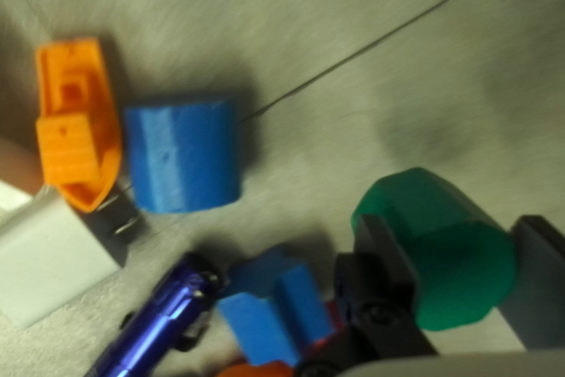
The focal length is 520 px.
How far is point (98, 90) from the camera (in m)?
0.198
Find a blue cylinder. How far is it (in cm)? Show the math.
Location: (183, 156)
Edges: (178, 103), (189, 211)
Size in pixels = √((189 - 178)² + (211 - 103)²) = 109 px
Real size ≈ 4.1 cm
Depth = focal length × real size / size in pixels = 520 × 4.1 / 109 = 19.6 cm
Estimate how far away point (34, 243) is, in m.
0.209
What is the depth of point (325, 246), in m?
0.250
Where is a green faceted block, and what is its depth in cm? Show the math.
Location: (456, 244)
Edges: (392, 174), (486, 314)
Size in pixels = √((486 - 392)² + (314 - 174)²) = 169 px
Real size ≈ 5.2 cm
Depth = focal length × real size / size in pixels = 520 × 5.2 / 169 = 16.0 cm
